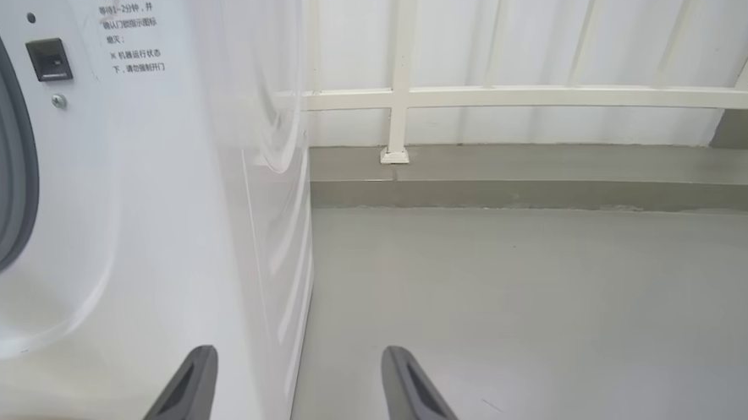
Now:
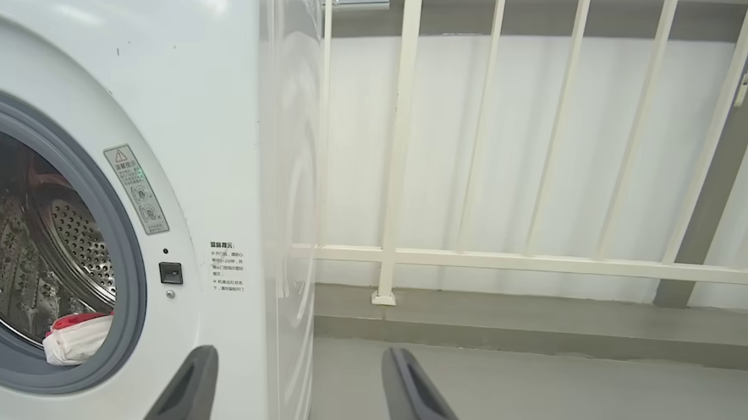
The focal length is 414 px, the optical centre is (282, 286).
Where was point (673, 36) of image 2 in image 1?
out of view
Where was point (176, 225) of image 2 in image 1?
out of view
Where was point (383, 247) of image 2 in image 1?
[393, 87]
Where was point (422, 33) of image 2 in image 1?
out of view
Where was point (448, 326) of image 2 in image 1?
[472, 183]
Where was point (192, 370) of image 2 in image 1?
on the gripper
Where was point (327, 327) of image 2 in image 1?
[329, 195]
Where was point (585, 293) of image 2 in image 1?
[633, 135]
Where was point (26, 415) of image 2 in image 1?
out of view
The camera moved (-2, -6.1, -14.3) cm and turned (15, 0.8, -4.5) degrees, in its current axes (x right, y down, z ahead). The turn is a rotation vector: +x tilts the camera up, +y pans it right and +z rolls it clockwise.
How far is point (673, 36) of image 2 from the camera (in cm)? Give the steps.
Match in image 1: out of view, so can't triangulate
Depth ≈ 92.7 cm
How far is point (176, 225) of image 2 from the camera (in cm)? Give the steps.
Match in image 1: out of view, so can't triangulate
Depth ≈ 37.7 cm
